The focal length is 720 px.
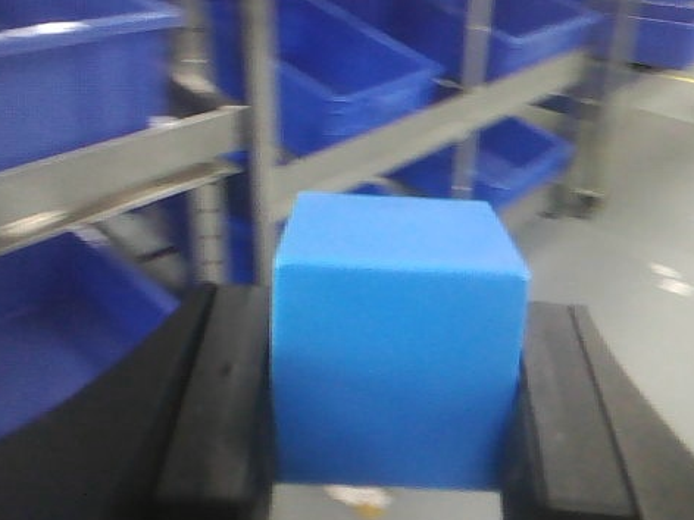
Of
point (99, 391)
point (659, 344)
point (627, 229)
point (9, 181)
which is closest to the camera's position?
point (99, 391)

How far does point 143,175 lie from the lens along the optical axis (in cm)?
93.3

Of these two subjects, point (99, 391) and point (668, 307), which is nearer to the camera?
point (99, 391)

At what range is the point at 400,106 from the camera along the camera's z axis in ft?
4.672

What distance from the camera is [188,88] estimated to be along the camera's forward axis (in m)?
1.002

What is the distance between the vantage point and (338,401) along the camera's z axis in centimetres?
10.3

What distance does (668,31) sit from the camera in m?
2.478

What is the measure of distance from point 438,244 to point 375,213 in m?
0.014

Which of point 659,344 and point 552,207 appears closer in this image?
point 659,344

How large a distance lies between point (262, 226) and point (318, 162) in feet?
0.533

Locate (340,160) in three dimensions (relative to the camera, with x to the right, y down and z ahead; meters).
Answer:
(-0.014, -0.186, 1.351)

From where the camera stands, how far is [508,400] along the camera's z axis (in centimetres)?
10.1

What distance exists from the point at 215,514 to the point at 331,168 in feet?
4.207

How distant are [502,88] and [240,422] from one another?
5.674 feet

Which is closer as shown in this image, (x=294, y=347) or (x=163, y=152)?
(x=294, y=347)

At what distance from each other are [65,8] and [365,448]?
92.4cm

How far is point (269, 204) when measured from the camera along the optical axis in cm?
124.7

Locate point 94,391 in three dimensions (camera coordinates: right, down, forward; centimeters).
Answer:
(-2.9, 1.5, 8.8)

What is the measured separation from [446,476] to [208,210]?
939 millimetres

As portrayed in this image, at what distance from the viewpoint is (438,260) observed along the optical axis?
0.095 meters

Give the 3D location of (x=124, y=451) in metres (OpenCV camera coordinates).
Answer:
(-0.022, 0.019, 0.076)

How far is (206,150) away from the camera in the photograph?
986 mm

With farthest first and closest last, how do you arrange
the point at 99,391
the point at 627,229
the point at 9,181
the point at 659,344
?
1. the point at 627,229
2. the point at 659,344
3. the point at 9,181
4. the point at 99,391
